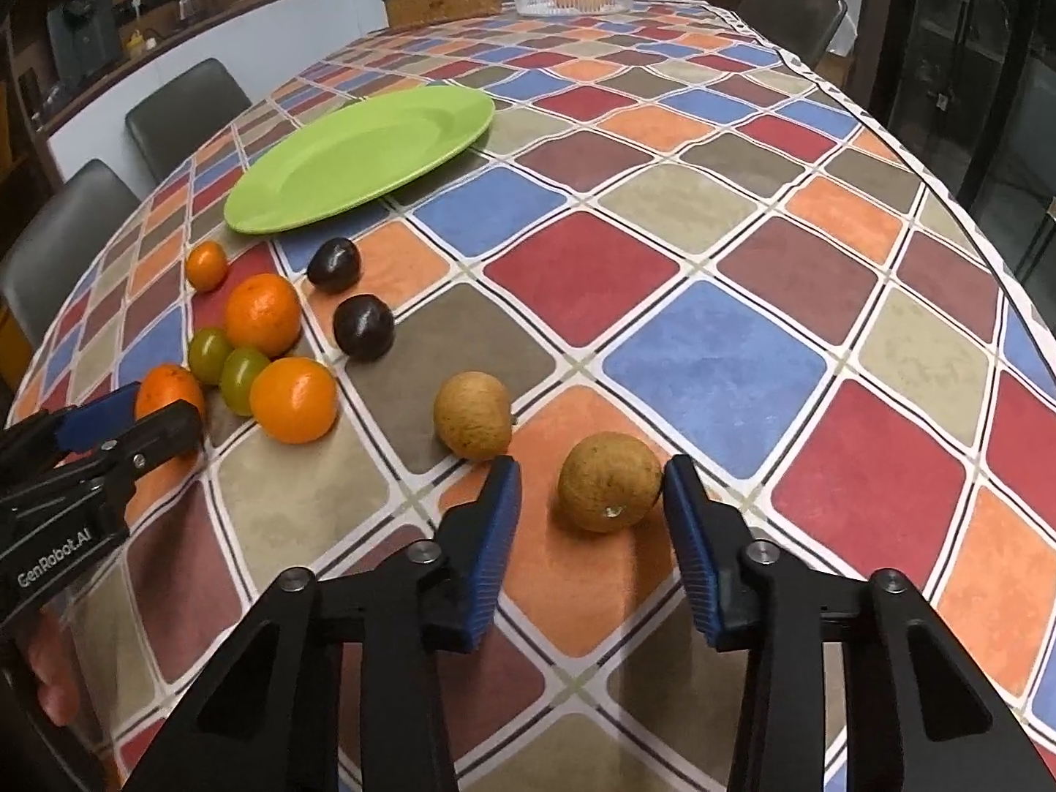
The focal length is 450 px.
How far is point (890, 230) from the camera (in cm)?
22.3
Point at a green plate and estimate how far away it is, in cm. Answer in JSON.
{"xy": [359, 153], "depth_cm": 29.5}
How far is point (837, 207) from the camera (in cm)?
23.5
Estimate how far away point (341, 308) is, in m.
0.16
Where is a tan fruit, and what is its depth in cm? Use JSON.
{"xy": [611, 476], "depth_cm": 11.4}
